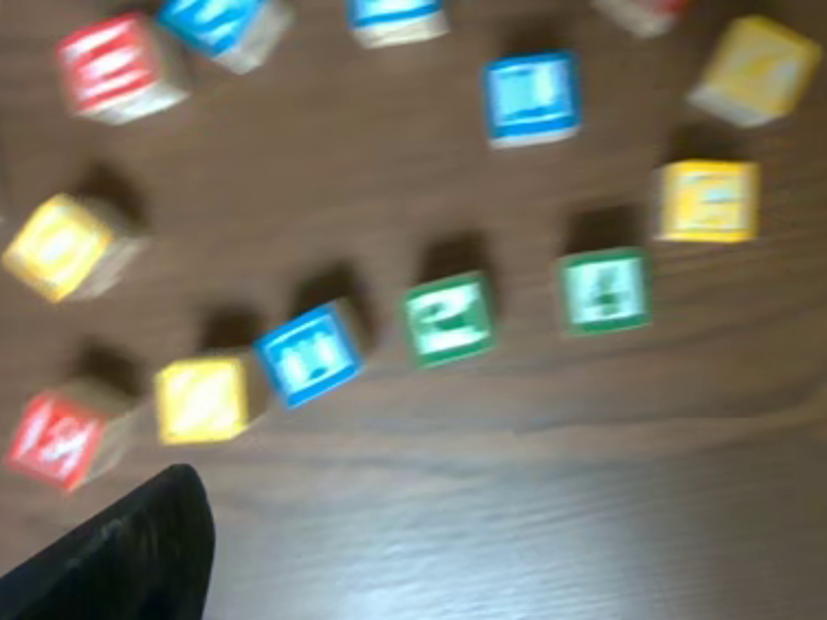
Is the wooden block at [75, 247] narrow enough to fit in the gripper, which opens to 2.7 cm?
Answer: nope
To get the wooden block at [75, 247] to the horizontal middle of the wrist-camera image, which way does it need to be moved sideways?
Answer: right
